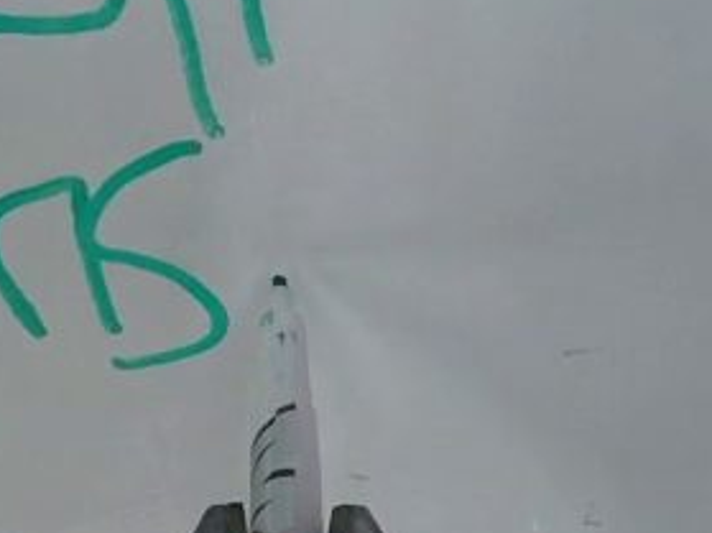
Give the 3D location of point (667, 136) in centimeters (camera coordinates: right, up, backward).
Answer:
(5.2, 2.2, -19.0)

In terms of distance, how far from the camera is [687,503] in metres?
0.244

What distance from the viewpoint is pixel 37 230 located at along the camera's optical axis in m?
0.193

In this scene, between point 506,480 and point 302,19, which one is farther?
point 506,480

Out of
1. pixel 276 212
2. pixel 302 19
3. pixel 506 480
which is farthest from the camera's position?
pixel 506 480

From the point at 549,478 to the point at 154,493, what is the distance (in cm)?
8.5

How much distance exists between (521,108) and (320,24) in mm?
36

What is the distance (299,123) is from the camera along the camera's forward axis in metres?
0.184

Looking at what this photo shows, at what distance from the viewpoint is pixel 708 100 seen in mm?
187

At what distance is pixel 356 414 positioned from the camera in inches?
8.78

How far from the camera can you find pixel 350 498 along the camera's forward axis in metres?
0.236

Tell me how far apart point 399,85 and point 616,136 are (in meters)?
0.038

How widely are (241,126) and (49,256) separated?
4.3 cm

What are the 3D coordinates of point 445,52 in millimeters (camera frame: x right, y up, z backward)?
(14, 33, -179)

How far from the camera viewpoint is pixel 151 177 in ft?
0.617

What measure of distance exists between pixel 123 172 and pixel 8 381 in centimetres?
5.3

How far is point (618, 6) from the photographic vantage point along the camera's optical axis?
17.7cm

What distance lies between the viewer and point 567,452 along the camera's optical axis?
0.233 m

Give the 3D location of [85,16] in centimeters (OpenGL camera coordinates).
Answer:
(-4.1, 3.8, -17.1)

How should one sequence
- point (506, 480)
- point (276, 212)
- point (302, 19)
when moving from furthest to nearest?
point (506, 480), point (276, 212), point (302, 19)

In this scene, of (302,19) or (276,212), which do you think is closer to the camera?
(302,19)

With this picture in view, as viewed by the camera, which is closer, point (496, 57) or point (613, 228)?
point (496, 57)

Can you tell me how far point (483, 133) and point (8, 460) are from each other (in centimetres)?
11.7
